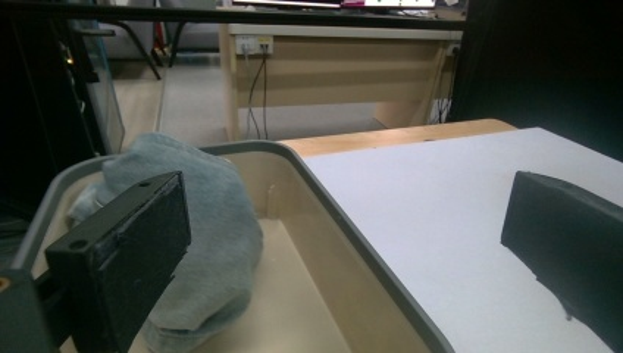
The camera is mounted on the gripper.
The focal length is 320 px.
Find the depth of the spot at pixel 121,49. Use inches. ~109.4 in
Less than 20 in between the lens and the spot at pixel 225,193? Yep
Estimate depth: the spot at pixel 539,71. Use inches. ~45.4 in
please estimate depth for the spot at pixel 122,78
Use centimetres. ~307.1 cm
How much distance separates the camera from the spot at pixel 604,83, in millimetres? ~935 mm
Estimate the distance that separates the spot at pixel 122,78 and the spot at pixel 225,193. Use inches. ~137.8 in
